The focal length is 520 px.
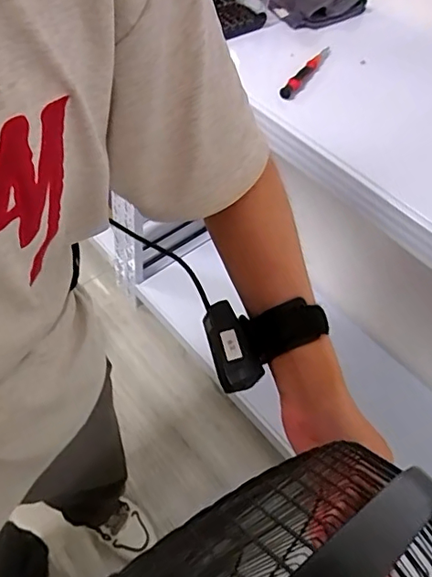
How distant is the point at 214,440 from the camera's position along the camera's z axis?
53.96 inches

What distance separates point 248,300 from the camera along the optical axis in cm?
45.0

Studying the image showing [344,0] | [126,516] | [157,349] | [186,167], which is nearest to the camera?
[186,167]

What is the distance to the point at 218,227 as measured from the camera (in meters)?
0.454

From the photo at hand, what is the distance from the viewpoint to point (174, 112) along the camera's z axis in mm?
340

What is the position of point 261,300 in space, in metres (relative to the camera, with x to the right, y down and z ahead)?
(0.038, 0.010, 0.443)

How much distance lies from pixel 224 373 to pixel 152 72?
232 millimetres

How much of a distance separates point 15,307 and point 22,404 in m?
0.133

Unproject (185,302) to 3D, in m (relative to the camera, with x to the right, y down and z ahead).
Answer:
(-0.082, 0.036, 1.398)

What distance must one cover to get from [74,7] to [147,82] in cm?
7.4

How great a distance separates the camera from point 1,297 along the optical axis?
0.982 feet

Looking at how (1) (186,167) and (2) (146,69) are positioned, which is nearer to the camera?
(2) (146,69)

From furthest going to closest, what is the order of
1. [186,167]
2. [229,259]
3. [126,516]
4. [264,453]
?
[264,453], [126,516], [229,259], [186,167]

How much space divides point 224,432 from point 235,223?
3.381ft

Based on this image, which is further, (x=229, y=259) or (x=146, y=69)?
(x=229, y=259)

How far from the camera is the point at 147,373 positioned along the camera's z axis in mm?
1492

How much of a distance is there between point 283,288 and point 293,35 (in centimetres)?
61.6

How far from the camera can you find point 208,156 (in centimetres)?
37.5

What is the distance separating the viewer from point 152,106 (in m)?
0.323

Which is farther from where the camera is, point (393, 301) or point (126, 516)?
point (393, 301)

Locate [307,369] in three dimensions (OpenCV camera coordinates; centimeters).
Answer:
(7.0, 6.2, 41.0)

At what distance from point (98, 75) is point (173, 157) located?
0.321 feet

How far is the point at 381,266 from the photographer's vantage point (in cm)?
151.8
